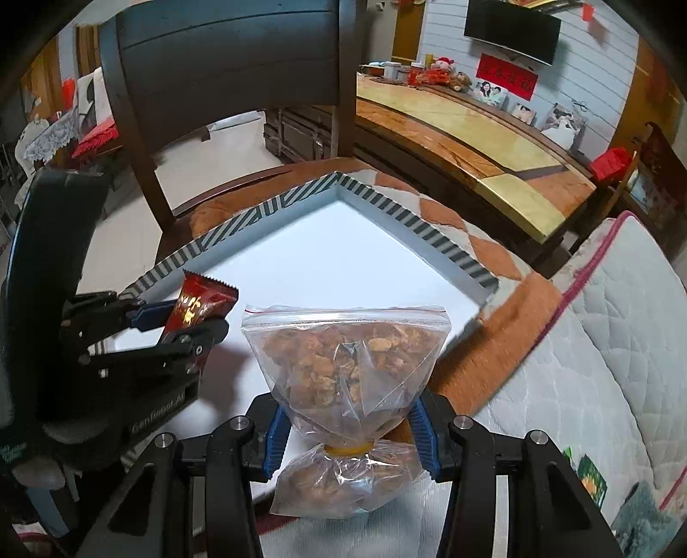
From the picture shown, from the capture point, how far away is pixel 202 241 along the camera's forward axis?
237mm

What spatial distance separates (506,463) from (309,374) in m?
0.077

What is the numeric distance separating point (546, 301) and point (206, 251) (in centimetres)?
39.1

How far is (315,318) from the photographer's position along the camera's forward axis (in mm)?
109

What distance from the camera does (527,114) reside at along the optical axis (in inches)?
44.54

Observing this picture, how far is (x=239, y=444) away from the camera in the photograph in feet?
0.226

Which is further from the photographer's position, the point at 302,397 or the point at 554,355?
the point at 554,355

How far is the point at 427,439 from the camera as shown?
78mm

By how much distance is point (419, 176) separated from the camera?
52.3 centimetres

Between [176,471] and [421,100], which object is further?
[421,100]

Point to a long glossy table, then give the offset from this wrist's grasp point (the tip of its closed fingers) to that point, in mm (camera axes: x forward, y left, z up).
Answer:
(472, 129), offset (503, -403, 587)

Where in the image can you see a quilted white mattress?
[601, 344]

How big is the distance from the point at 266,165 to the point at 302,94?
1059 millimetres

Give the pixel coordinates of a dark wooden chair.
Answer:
(223, 56)

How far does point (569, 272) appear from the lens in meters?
0.325

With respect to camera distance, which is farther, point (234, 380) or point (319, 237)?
point (319, 237)

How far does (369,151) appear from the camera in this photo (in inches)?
24.20

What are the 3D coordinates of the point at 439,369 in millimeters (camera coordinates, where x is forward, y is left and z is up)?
(201, -76, -54)

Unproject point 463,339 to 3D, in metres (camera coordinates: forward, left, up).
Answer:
(0.211, -0.102, -0.031)

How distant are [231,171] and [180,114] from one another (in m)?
1.149
